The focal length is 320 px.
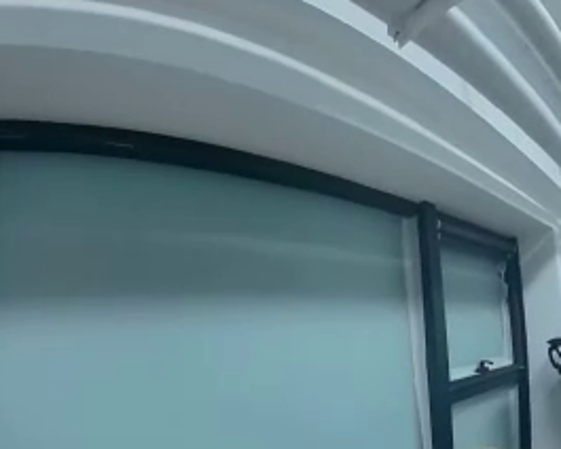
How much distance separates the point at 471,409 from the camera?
3.950 feet

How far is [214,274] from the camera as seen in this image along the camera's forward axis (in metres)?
0.985

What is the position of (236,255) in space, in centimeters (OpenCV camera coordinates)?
(-13.8, 9.2, 103.4)

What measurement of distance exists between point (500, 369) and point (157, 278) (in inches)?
66.29

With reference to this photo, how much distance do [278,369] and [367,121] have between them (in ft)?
2.618

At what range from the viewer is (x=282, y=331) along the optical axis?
3.286 ft

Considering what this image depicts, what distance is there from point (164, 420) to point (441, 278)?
1192 mm

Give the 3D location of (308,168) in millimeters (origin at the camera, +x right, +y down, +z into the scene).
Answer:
(91, -196, 1165)

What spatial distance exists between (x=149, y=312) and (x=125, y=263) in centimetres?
14.5

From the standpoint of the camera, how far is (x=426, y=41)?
0.829 metres

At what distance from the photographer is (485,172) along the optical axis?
123.7 centimetres

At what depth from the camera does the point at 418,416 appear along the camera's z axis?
1.082 m

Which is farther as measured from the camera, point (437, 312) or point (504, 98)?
point (437, 312)

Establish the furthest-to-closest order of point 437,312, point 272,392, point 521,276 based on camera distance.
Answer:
point 521,276, point 437,312, point 272,392

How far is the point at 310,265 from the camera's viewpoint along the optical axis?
1125 millimetres

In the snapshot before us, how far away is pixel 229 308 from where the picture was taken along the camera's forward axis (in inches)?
38.06

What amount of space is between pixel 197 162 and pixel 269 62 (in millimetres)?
356

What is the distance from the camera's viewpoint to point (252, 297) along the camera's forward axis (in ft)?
3.294

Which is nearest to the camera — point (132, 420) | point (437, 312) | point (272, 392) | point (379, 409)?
point (132, 420)

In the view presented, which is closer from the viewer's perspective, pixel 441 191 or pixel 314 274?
pixel 314 274

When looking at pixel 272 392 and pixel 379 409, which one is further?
pixel 379 409

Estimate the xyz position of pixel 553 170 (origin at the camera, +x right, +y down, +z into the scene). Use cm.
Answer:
(146.5, -42.0, 142.5)

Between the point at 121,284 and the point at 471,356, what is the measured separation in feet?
5.054
